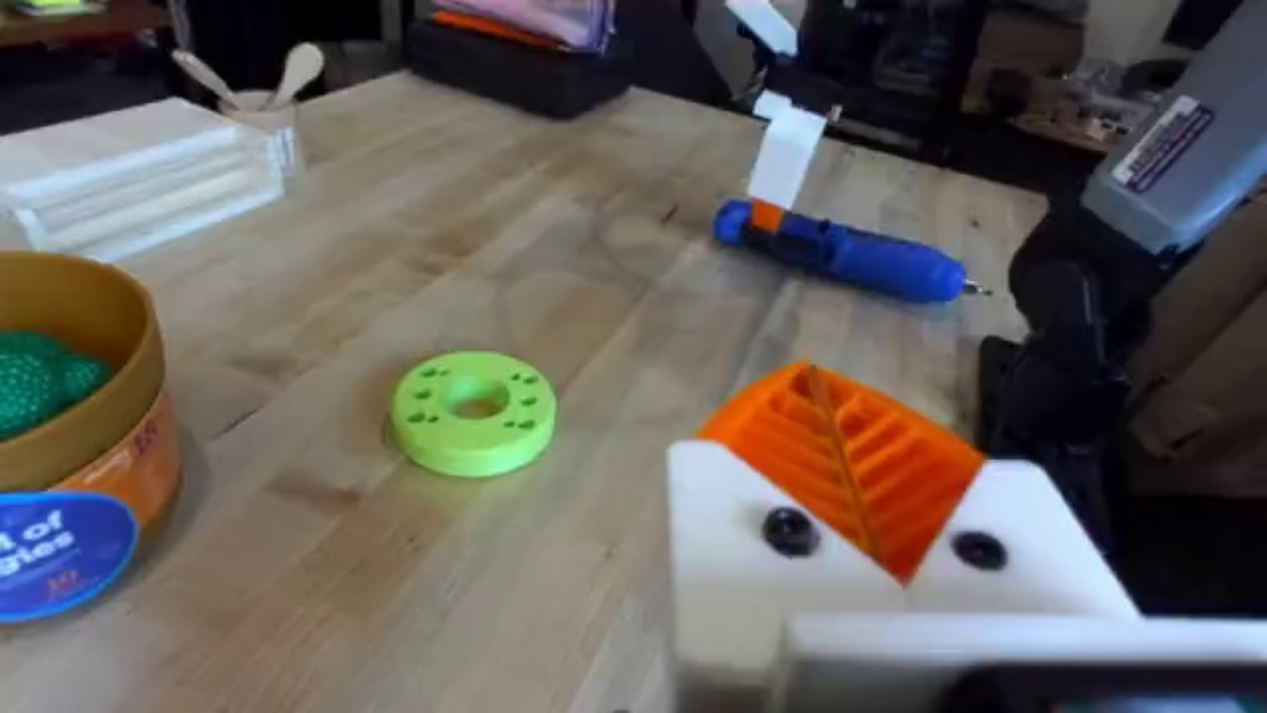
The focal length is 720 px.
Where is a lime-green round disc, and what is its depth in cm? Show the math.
Position in the image: (472, 403)
Edges: (390, 413), (555, 413)
Size in pixels = 555 - 390 = 165 px
Real size: about 8.7 cm
Distance from the camera = focal length * real size / size in pixels = 720 * 8.7 / 165 = 38.0 cm
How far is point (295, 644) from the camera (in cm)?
29.5
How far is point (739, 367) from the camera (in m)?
0.498
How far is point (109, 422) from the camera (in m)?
0.268
